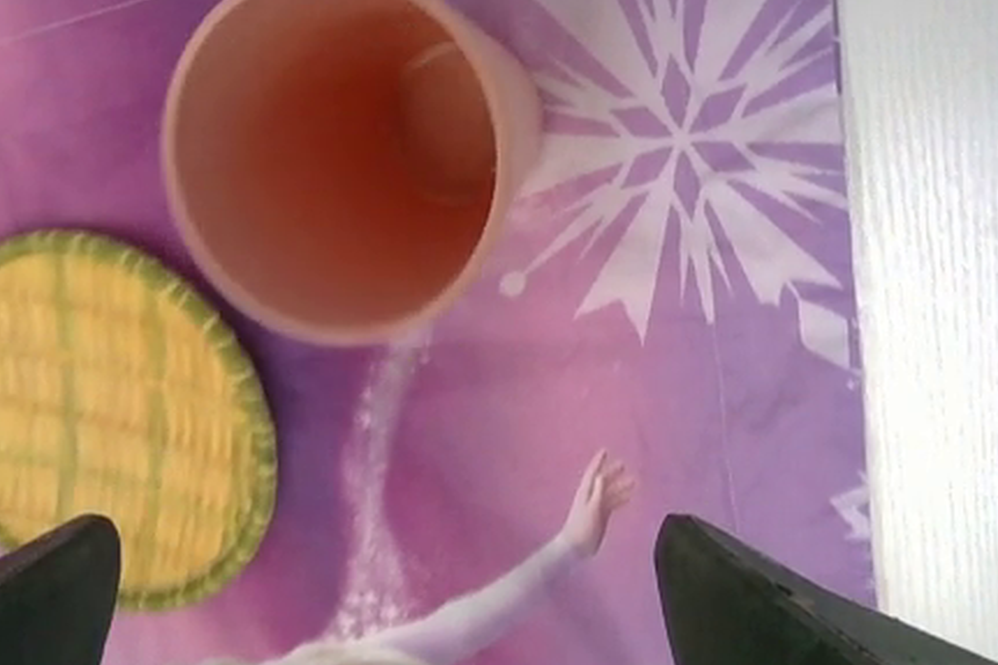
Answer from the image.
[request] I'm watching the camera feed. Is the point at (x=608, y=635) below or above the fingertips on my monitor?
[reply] In the picture, the point at (x=608, y=635) is below the fingertips.
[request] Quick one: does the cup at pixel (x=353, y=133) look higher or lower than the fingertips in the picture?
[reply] In the picture, the cup at pixel (x=353, y=133) appears higher than the fingertips.
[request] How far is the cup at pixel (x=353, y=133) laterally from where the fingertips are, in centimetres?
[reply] Maybe 1.3cm to the left.
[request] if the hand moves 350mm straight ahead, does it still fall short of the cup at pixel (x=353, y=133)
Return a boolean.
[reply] False
